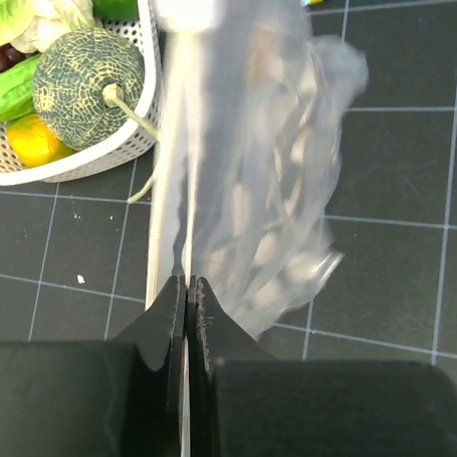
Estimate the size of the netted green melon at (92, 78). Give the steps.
Actual span ≈ 11.1 cm
Edges: (46, 125), (130, 42)
Span in the image = sqrt((130 - 46)^2 + (125 - 42)^2) = 118 px
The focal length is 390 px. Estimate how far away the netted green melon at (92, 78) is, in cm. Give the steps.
Distance = focal length * actual span / span in the image = 390 * 11.1 / 118 = 36.7 cm
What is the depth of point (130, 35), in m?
0.47
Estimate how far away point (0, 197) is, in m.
0.52
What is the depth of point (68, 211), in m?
0.48
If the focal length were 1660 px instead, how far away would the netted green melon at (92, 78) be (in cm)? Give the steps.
Distance = focal length * actual span / span in the image = 1660 * 11.1 / 118 = 156.2 cm
